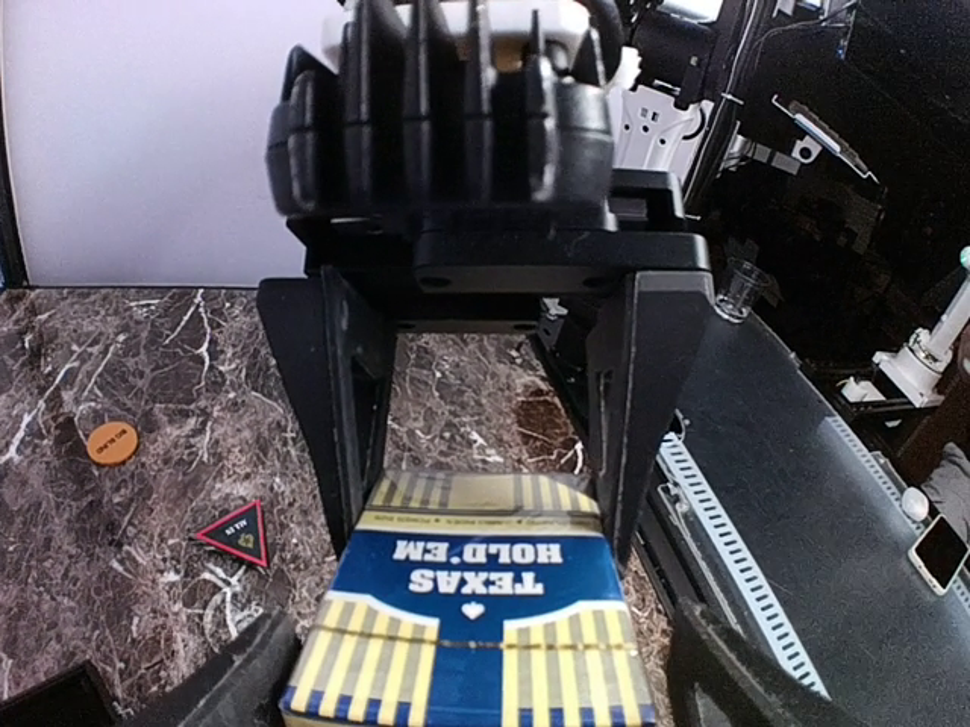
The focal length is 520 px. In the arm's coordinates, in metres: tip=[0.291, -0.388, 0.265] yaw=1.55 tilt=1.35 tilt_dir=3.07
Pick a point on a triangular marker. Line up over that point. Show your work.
Triangular marker: at (237, 533)
Spot straight below the gripper: (484, 641)
Offset right in the picture: about -0.131 m
Offset up in the picture: about 0.159 m
Picture right, in the arm's axes = (cos(yaw), sin(yaw)) = (cos(1.55), sin(1.55)) = (0.021, 1.000)
Picture up, in the arm's axes = (-sin(yaw), cos(yaw)) = (-1.000, 0.021)
Move = offset right * picture right + offset up * picture up = -0.131 * (0.021, 1.000) + 0.159 * (-1.000, 0.021) = (-0.162, -0.128) m
Goal = tip + move = (0.291, -0.388) + (-0.162, -0.128) = (0.129, -0.516) m
Distance to move = sqrt((-0.162)^2 + (-0.128)^2) = 0.206 m
Lined up before moving (within 0.02 m)? 0.206 >= 0.02, so no
